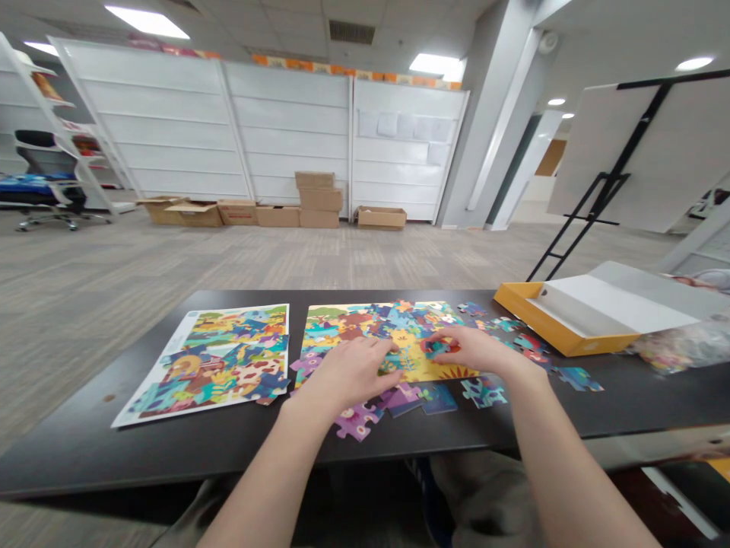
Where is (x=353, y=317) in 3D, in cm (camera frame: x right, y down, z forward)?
(-2.3, 11.6, 47.3)

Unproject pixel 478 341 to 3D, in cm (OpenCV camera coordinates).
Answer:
(15.6, 12.1, 30.9)

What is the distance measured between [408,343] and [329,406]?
207 mm

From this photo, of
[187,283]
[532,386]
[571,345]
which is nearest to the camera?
[532,386]

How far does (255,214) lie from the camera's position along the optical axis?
277.6cm

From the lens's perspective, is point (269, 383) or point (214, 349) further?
point (214, 349)

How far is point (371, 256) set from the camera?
2084mm

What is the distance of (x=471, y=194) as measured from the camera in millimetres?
2751

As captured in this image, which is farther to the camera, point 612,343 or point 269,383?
point 612,343

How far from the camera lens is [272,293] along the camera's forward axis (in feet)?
5.291

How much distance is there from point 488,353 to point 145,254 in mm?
2643

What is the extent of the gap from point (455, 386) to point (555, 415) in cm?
12.5

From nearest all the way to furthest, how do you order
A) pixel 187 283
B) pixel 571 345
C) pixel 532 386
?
pixel 532 386 < pixel 571 345 < pixel 187 283

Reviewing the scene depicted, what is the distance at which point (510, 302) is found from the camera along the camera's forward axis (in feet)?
1.653

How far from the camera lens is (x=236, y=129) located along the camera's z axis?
2268mm

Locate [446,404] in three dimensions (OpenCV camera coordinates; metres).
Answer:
(0.110, 0.232, 0.303)

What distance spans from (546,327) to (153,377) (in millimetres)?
645

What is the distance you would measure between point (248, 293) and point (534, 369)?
1.612 meters

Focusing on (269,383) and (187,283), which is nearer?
(269,383)

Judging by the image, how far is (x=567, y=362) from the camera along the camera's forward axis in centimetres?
37.9

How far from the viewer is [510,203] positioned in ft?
9.737

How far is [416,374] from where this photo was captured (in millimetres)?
346

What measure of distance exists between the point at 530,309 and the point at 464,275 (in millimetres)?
1493
